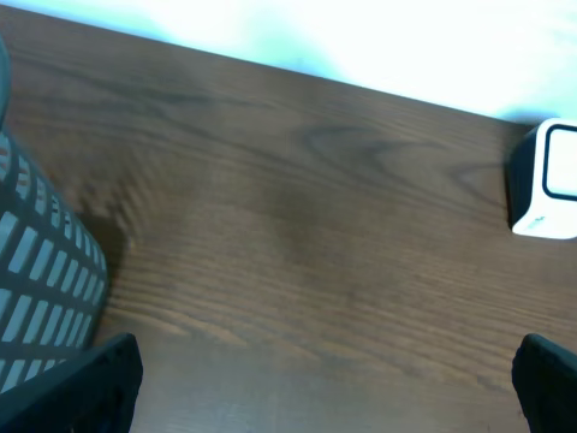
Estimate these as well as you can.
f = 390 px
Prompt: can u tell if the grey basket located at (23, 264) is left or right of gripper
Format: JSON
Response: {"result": "left"}

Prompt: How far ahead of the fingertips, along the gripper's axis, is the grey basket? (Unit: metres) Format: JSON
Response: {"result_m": 0.119}

